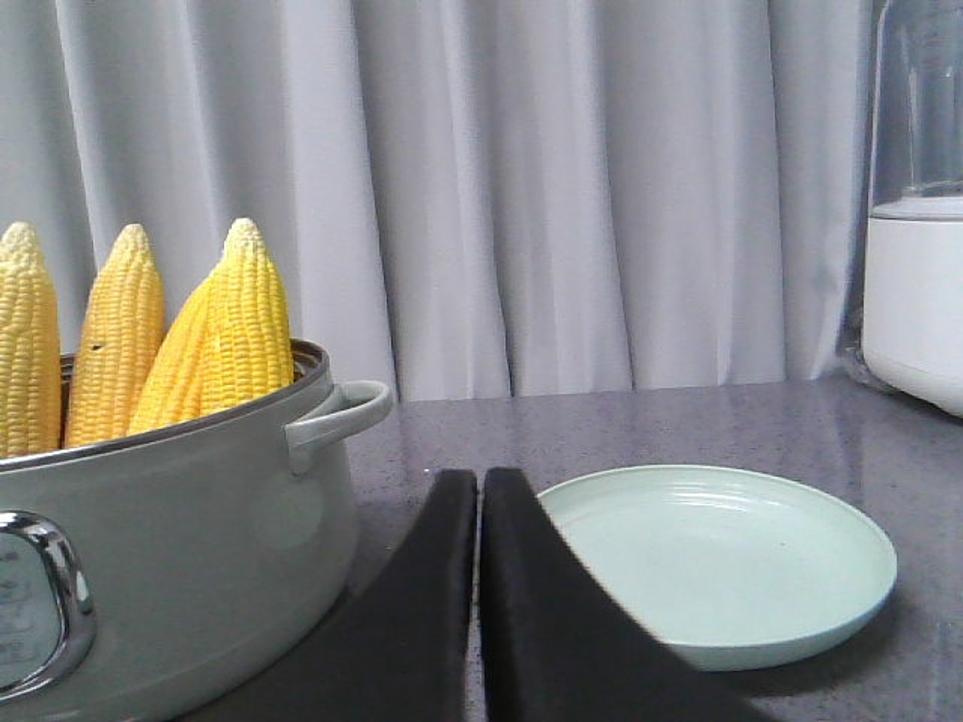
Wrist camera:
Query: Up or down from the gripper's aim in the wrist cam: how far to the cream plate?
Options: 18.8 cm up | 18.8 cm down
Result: 18.8 cm down
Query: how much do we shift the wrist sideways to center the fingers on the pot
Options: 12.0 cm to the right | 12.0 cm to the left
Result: 12.0 cm to the left
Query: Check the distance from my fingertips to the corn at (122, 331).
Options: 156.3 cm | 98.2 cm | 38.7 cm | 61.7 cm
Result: 38.7 cm
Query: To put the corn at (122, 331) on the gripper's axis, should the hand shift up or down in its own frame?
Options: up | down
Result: down
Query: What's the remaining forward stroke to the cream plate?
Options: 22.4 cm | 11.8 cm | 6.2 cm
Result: 22.4 cm
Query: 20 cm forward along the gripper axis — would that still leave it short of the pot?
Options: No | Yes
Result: No
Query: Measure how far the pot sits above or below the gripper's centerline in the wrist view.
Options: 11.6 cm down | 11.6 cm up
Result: 11.6 cm down
